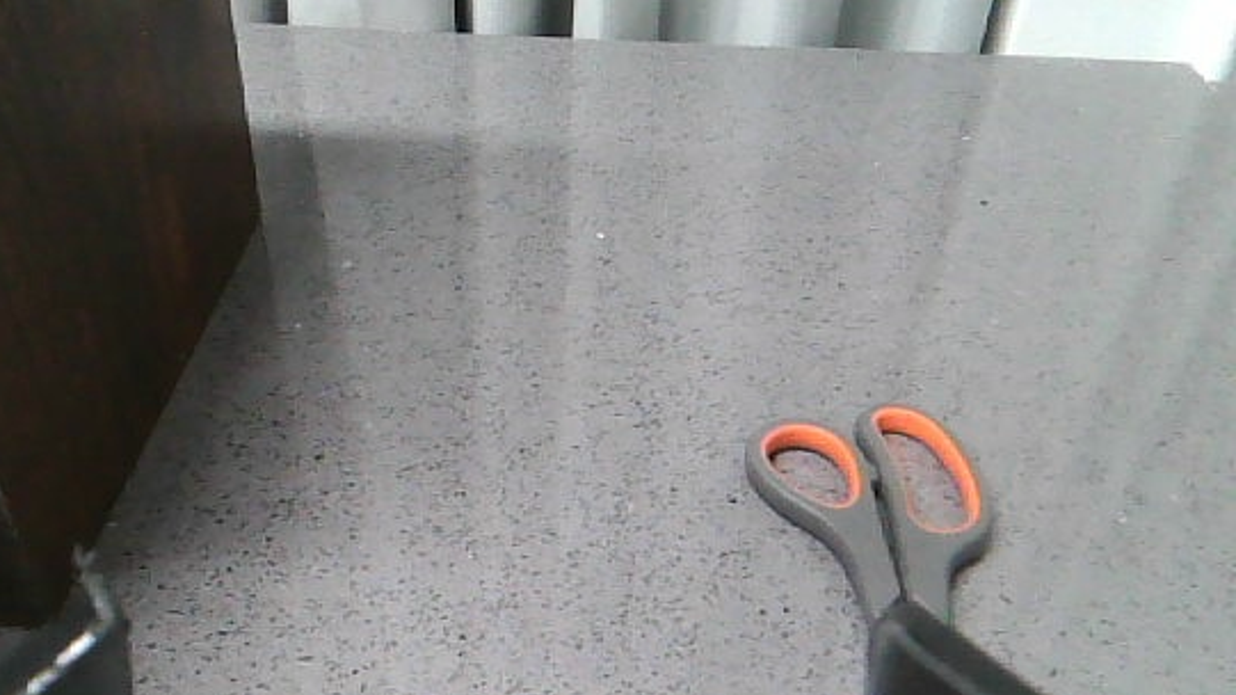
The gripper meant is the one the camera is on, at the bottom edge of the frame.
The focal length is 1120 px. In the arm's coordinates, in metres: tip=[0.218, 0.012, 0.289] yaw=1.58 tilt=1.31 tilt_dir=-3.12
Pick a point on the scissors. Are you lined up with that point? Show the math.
Scissors: at (899, 558)
Spot straight below the gripper: below the picture
Gap right in the picture ≈ 0.115 m
Gap up in the picture ≈ 0.174 m
Picture right, in the arm's axes = (cos(yaw), sin(yaw)) = (cos(1.58), sin(1.58)) = (-0.009, 1.000)
Picture up, in the arm's axes = (-sin(yaw), cos(yaw)) = (-1.000, -0.009)
Move = gap right × picture right + gap up × picture up = 0.115 × (-0.009, 1.000) + 0.174 × (-1.000, -0.009) = (-0.175, 0.113) m
Goal = tip + move = (0.218, 0.012) + (-0.175, 0.113) = (0.043, 0.125) m
Length of the move = √((-0.175)² + 0.113²) = 0.208 m
Lined up (within 0.02 m)? 0.208 ≥ 0.02, so no
